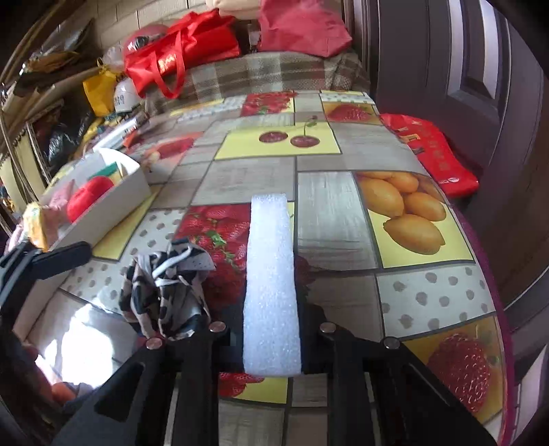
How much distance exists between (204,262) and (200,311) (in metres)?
0.03

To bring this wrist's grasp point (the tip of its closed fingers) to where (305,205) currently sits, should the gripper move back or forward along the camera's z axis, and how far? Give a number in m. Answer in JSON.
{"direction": "forward", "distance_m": 0.050}

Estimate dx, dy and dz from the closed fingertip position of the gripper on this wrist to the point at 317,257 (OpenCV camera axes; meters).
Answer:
(0.030, -0.019, 0.014)

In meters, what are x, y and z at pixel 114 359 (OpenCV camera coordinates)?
(-0.115, 0.092, 0.101)

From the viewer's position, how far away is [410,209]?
0.523 feet

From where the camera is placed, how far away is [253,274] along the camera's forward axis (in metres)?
0.09

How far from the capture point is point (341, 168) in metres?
0.21

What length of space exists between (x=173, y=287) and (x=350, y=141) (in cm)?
26.8

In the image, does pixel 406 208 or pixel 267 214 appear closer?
pixel 267 214

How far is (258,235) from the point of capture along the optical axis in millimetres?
96

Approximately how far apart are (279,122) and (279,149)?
4.01 inches

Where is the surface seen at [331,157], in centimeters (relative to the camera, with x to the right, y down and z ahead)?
(7.0, -8.8, 22.9)

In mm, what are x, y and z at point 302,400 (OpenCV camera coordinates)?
(16, 89, 85)

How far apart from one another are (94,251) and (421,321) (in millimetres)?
298

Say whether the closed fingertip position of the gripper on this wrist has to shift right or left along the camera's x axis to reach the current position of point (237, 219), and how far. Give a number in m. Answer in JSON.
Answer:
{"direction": "left", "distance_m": 0.031}

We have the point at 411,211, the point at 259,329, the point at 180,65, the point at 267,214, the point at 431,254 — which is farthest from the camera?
the point at 180,65

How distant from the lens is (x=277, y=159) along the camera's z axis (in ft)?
0.78

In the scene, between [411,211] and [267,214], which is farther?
[411,211]

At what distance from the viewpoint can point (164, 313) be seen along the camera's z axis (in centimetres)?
10.0

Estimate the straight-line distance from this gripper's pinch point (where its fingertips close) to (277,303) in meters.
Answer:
0.05

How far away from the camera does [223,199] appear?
19.9 centimetres

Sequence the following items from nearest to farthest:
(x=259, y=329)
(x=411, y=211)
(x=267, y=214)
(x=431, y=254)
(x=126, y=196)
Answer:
(x=259, y=329)
(x=267, y=214)
(x=431, y=254)
(x=411, y=211)
(x=126, y=196)

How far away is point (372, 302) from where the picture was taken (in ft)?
0.38

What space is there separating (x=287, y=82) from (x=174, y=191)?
0.49m

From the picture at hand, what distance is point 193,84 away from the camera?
0.51m
